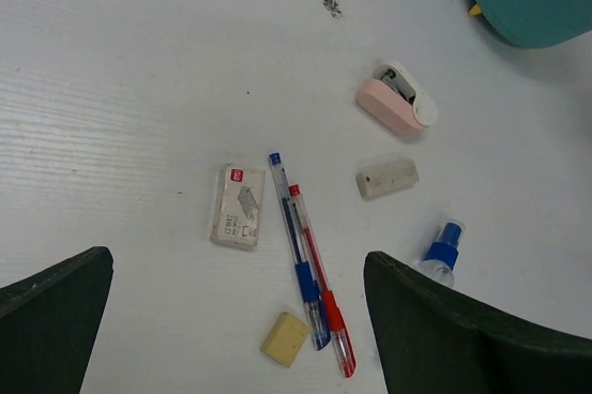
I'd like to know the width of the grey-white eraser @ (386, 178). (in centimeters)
It's about 2.7 centimeters across.

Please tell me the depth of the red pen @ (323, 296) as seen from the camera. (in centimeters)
It's about 31.2 centimeters away.

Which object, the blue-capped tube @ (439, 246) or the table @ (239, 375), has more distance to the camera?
I'd go with the blue-capped tube.

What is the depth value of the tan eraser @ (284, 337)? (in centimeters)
29.2 centimeters from the camera.

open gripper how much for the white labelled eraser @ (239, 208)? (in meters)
Just about 0.031 meters.

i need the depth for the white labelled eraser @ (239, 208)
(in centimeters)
It's roughly 28.9 centimeters from the lens.

